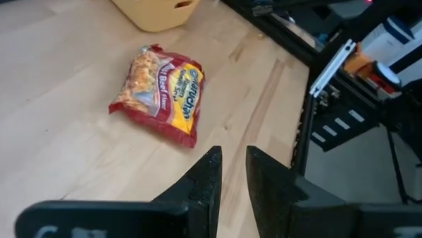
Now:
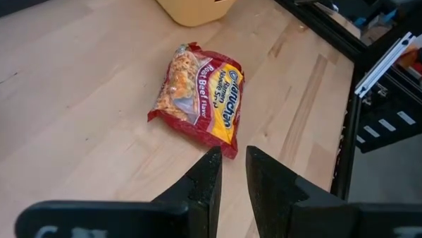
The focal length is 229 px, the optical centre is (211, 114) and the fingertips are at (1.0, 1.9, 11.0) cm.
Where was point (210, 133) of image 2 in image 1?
[170, 124]
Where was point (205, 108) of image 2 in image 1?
[165, 101]
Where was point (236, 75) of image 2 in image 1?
[196, 74]
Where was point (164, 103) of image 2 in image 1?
[125, 96]
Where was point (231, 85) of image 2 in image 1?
[191, 81]
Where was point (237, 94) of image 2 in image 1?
[197, 90]
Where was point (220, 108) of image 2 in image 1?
[180, 102]
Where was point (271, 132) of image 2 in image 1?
[231, 126]
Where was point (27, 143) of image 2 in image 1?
out of view
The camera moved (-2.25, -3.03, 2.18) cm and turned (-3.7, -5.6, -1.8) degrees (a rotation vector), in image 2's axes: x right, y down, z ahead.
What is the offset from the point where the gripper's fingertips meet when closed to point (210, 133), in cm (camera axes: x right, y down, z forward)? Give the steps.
Same point in image 1: (170, 124)
Lens distortion: small
With the camera's turn undone = (170, 124) rotated by (3.7, 5.6, 1.8) degrees = (193, 108)
Disparity in y = 108 - 133 = -25 px
Pixels from centre = 108 - 114 = -6 px
Depth = (focal length × move down - pixels from centre × move ahead) / disparity = (229 × (-3.03) - (-6) × 2.18) / (-25) = (-693.87 - (-13.08)) / (-25) = -680.79 / (-25) = 27.2 cm
Right of the camera = (x - centre x) × depth / focal length = (210 - 211) × 27.2 / 229 = -0.1 cm
Down from the camera = (y - centre y) × depth / focal length = (133 - 114) × 27.2 / 229 = 2.3 cm
Offset = (right, down, depth) - fingertips = (-0.1, 2.3, 27.2) - (1.0, 1.9, 11.0) = (-1.1, 0.4, 16.2) cm
Between the fingers? no
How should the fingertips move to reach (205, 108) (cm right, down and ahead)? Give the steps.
Same point in image 1: (165, 101)
Lens distortion: small
With the camera's turn undone = (165, 101) rotated by (3.7, 5.6, 1.8) degrees = (188, 85)
Disparity in y = 85 - 108 = -23 px
Pixels from centre = 85 - 114 = -29 px
Depth = (focal length × move down - pixels from centre × move ahead) / disparity = (229 × (-3.03) - (-29) × 2.18) / (-23) = (-693.87 - (-63.22)) / (-23) = -630.65 / (-23) = 27.4 cm
Right of the camera = (x - centre x) × depth / focal length = (205 - 211) × 27.4 / 229 = -0.7 cm
Down from the camera = (y - centre y) × depth / focal length = (108 - 114) × 27.4 / 229 = -0.7 cm
Offset = (right, down, depth) - fingertips = (-0.7, -0.7, 27.4) - (1.0, 1.9, 11.0) = (-1.7, -2.6, 16.4) cm
Between the fingers? no
